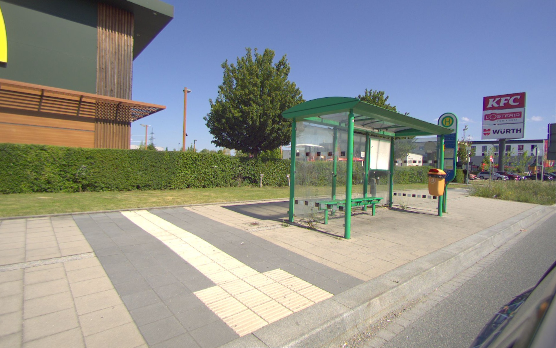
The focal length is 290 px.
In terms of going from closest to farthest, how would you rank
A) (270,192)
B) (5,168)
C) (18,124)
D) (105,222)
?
(105,222), (5,168), (270,192), (18,124)

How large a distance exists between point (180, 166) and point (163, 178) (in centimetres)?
79

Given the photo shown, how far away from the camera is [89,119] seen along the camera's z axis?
1439 cm

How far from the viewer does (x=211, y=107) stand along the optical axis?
12.9m

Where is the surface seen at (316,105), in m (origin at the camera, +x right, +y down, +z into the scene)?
(0.84, -1.24, 5.73)

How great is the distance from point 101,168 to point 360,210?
833 cm

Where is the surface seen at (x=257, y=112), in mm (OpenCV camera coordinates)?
(-727, -2387, 12200)

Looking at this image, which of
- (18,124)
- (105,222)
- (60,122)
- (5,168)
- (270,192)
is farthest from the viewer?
(60,122)

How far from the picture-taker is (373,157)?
8579mm

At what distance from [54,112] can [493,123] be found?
87384 millimetres

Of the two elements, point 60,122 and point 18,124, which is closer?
point 18,124

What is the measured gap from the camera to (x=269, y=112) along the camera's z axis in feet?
39.0

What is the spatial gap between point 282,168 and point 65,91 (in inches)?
413

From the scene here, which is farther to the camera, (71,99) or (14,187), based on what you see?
(71,99)

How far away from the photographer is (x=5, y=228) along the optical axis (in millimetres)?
4846

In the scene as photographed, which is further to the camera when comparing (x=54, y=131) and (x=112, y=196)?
(x=54, y=131)

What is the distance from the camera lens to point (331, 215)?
288 inches

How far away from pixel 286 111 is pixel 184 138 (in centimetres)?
1364

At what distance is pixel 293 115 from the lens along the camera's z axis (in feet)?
20.4

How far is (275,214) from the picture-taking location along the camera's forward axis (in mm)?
7239

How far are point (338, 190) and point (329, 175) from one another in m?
4.38

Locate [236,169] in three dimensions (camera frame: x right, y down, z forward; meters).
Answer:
(-1.72, -0.07, 12.96)

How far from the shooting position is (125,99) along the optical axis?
14.5m
